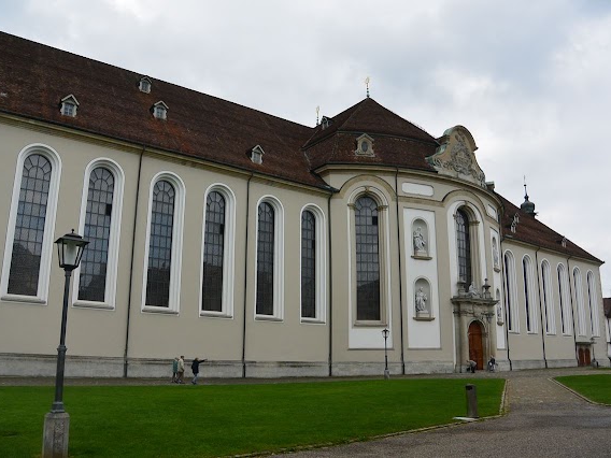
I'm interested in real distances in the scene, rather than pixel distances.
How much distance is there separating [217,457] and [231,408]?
6.58 meters

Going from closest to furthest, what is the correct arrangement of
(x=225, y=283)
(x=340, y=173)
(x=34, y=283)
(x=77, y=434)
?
(x=77, y=434), (x=34, y=283), (x=225, y=283), (x=340, y=173)

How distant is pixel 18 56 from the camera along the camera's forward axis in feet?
101

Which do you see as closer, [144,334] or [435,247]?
[144,334]

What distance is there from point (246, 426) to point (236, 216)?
66.4 ft

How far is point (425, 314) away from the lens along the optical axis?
37.9m

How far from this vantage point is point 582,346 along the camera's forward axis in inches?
2280

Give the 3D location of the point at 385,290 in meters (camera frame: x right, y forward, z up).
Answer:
(4.99, 37.16, -3.85)

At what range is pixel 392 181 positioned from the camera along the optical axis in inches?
1538

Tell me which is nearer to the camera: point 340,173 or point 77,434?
point 77,434

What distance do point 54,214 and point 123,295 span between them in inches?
192

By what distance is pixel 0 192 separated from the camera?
25.8 meters

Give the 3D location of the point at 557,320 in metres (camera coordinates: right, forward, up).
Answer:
(23.40, 55.58, -8.53)

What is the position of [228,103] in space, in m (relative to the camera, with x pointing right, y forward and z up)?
(-5.38, 41.59, 8.77)

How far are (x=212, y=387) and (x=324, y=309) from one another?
13.5m

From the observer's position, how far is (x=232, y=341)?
31594 mm

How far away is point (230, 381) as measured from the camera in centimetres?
2907

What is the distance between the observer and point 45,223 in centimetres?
2699

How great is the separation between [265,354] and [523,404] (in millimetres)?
15959

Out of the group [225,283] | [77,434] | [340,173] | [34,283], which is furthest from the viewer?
[340,173]

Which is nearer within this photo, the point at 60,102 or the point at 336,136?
the point at 60,102

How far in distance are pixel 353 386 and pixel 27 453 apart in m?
16.4

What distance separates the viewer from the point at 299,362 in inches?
1342
